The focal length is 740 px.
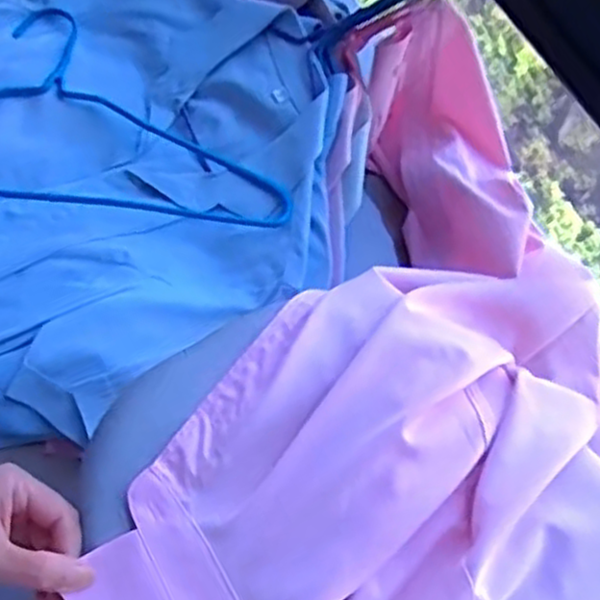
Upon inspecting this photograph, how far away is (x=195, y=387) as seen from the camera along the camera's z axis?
0.427 m

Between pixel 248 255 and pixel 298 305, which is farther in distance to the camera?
pixel 248 255

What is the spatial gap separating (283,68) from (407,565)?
0.438 meters

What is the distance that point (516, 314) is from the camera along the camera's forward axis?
0.574 meters

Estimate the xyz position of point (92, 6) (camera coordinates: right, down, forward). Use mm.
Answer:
(-193, -266, 706)

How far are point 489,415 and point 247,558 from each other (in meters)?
0.161

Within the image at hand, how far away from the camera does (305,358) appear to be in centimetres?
43.3

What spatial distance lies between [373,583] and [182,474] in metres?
0.118

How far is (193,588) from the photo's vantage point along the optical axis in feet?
1.242

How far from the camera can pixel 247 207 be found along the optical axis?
629 millimetres

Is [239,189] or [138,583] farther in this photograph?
[239,189]

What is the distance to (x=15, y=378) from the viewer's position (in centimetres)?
53.5

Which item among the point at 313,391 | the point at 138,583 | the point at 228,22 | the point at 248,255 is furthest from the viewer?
the point at 228,22

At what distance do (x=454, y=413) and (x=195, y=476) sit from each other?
148 mm

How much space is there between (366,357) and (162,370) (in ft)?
0.397

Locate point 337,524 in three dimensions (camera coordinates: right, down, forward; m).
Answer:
(0.020, 0.120, 0.385)

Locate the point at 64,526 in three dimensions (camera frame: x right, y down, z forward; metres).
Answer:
(-0.128, 0.123, 0.380)

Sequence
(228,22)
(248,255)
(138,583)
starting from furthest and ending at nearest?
(228,22) > (248,255) > (138,583)

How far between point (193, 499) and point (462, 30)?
0.480m

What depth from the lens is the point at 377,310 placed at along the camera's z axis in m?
0.459

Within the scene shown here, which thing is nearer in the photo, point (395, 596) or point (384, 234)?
point (395, 596)

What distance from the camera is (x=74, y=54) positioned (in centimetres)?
67.0

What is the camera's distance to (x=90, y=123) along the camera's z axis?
652mm
